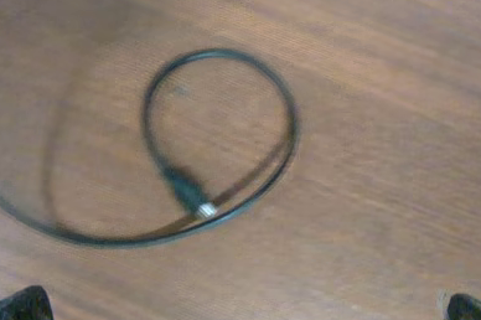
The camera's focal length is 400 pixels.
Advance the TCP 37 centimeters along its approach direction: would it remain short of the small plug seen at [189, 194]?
no
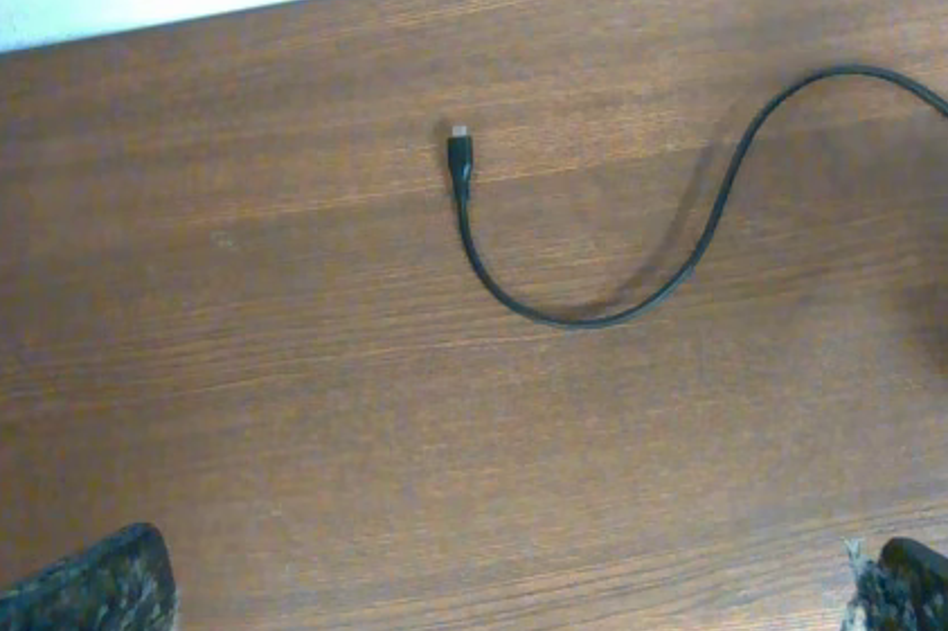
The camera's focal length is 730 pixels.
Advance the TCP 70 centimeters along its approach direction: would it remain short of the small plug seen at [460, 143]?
no
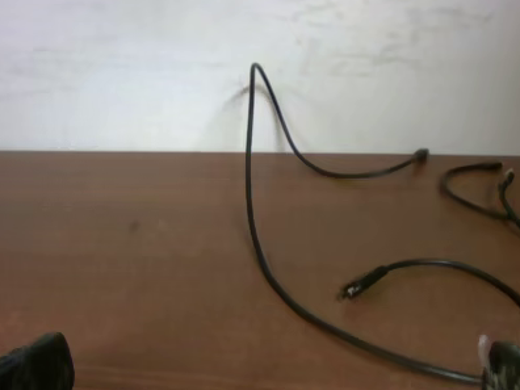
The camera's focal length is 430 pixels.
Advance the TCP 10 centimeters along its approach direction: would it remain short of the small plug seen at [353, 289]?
yes
